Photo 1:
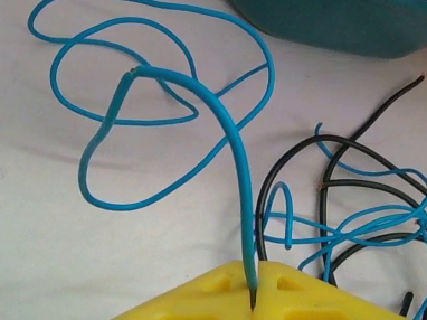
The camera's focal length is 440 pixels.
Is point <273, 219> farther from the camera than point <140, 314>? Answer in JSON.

{"result": true}

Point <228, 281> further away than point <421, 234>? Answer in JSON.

{"result": false}

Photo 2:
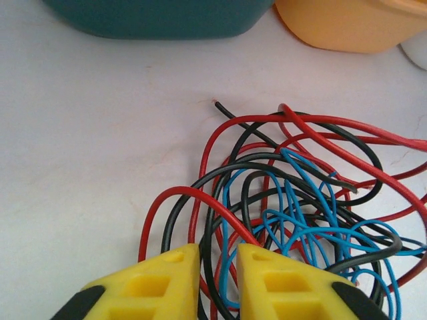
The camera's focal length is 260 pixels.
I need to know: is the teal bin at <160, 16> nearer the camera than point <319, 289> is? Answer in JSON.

{"result": false}

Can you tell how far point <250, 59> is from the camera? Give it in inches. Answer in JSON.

{"result_in": 7}

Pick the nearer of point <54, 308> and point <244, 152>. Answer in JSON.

{"result": "point <54, 308>"}

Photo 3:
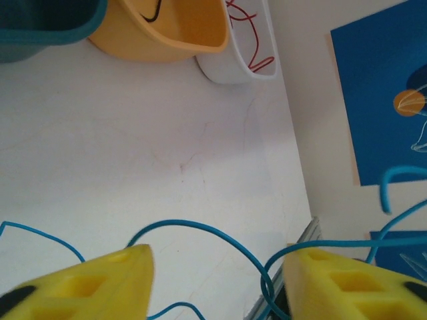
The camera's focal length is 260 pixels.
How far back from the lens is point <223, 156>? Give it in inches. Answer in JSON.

{"result_in": 15}

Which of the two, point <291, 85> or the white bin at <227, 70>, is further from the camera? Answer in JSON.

{"result": "point <291, 85>"}

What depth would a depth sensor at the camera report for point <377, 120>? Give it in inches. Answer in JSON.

{"result_in": 26}

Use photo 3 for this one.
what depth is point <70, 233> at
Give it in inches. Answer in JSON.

{"result_in": 7}

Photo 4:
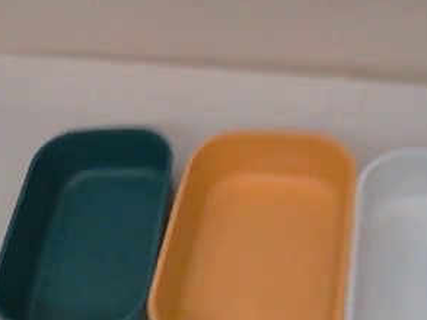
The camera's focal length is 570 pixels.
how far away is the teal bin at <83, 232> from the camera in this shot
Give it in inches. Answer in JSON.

{"result_in": 25}

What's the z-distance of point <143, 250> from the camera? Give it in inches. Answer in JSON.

{"result_in": 24}

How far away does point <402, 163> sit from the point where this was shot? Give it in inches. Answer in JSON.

{"result_in": 22}

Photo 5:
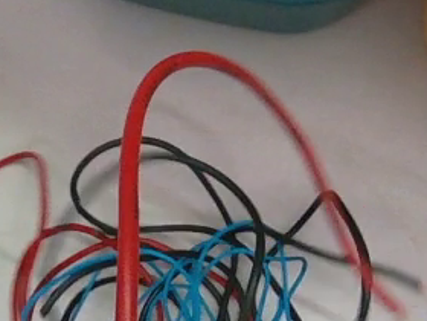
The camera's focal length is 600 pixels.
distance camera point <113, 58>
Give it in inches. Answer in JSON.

{"result_in": 11}

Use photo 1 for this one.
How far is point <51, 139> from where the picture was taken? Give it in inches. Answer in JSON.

{"result_in": 6}

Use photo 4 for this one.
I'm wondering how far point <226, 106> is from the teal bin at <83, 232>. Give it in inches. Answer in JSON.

{"result_in": 9}

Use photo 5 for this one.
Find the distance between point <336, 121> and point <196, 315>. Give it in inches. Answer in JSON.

{"result_in": 4}

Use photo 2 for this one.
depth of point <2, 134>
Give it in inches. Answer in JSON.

{"result_in": 4}

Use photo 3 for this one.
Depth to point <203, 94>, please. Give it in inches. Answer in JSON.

{"result_in": 14}

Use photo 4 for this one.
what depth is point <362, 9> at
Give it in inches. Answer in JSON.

{"result_in": 26}

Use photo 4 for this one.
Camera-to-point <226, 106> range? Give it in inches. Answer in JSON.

{"result_in": 29}

